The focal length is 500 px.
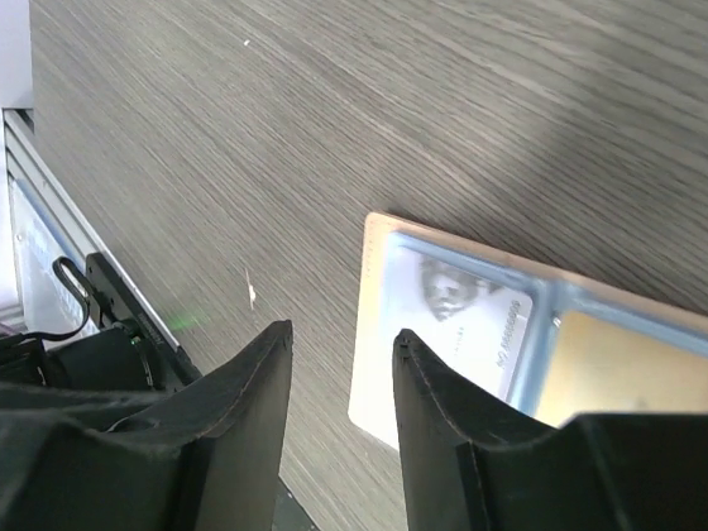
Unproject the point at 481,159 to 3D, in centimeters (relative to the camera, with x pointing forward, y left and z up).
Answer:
(16.3, -4.2, 3.5)

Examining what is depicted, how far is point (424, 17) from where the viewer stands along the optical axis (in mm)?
164

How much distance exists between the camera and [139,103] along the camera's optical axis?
305mm

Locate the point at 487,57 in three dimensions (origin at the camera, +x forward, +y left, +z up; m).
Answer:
(0.154, -0.041, 0.064)

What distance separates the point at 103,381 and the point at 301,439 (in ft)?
0.51

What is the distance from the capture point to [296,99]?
21.3 cm

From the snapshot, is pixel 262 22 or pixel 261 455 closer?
pixel 261 455

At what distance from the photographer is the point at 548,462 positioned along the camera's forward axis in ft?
0.14

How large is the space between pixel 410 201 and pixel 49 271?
48.6 cm

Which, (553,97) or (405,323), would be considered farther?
(405,323)

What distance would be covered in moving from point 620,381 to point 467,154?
0.280 ft

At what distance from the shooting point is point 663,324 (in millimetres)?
138

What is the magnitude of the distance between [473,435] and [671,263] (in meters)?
0.10

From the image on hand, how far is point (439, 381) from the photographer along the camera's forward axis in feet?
0.32

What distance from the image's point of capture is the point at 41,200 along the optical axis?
1.582 feet

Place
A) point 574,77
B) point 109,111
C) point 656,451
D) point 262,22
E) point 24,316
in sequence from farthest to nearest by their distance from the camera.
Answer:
point 24,316 → point 109,111 → point 262,22 → point 574,77 → point 656,451

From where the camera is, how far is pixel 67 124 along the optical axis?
1.286 feet

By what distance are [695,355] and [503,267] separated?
2.32 inches

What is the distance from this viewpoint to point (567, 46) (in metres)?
0.14

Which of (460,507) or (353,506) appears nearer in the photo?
(460,507)

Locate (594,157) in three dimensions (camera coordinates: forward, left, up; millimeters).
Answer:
(140, -68, 30)

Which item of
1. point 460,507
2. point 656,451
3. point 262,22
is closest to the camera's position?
point 656,451
